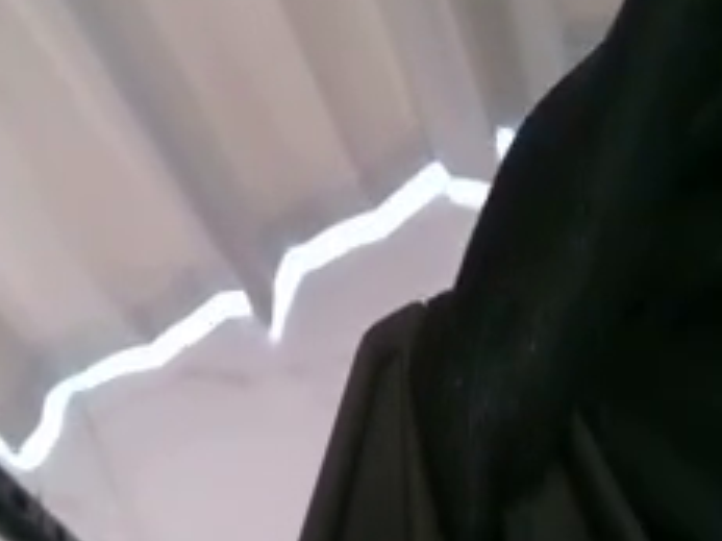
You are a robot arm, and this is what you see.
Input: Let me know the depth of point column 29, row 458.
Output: 1.54 m.
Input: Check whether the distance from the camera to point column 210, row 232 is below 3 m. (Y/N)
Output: Y.
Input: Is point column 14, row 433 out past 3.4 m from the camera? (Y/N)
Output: N.
